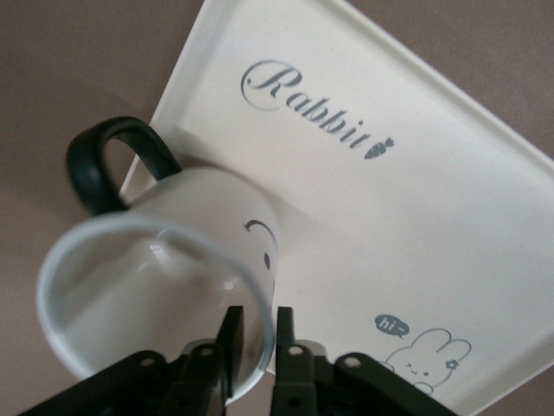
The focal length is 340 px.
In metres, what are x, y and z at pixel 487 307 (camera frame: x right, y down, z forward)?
(0.140, 0.064, 0.224)

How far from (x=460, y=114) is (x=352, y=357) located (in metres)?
0.136

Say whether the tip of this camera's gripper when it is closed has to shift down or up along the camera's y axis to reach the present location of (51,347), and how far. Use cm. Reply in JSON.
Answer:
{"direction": "down", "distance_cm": 4.8}

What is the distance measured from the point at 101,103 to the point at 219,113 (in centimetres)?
6.7

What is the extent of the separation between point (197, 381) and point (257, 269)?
5.5cm

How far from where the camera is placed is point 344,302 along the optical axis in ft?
0.756

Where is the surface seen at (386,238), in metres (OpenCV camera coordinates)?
(0.066, 0.017, 0.207)

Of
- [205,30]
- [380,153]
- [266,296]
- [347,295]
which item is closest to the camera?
[266,296]

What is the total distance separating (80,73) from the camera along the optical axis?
17.8 centimetres

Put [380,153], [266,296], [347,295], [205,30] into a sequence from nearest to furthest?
[266,296], [205,30], [380,153], [347,295]

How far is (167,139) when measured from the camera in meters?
0.188

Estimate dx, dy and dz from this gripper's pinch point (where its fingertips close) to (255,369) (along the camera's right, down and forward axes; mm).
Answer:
(0, 7, -17)

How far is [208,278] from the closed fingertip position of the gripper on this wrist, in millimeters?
70

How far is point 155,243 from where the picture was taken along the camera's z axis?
20.8 centimetres

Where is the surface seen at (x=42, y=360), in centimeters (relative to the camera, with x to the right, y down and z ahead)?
(-19.8, 12.4, 27.8)

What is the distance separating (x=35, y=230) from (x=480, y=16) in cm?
28.7

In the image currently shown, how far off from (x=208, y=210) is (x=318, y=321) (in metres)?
0.135

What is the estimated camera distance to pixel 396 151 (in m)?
0.184

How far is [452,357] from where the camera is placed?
0.246 metres

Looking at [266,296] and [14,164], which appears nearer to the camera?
[266,296]

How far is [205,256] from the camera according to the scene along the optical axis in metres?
0.215

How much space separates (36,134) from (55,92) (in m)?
0.030

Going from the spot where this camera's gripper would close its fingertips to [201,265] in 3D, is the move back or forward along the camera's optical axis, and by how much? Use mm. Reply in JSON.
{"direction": "forward", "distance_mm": 54}

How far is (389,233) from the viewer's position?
8.09 inches

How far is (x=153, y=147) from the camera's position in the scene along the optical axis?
0.153m

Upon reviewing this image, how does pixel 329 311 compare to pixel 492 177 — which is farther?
pixel 329 311

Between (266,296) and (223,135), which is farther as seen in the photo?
(223,135)
